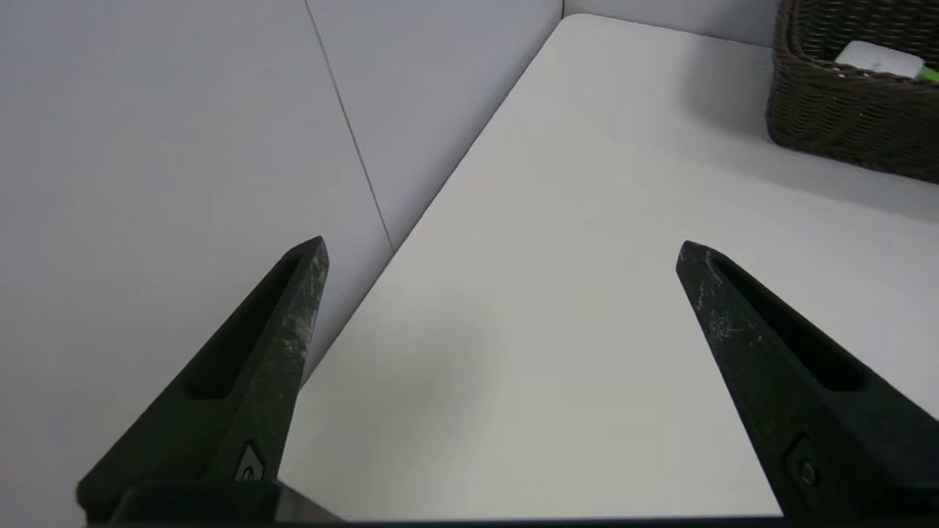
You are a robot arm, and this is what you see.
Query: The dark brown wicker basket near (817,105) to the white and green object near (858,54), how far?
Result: Approximately 4.5 inches.
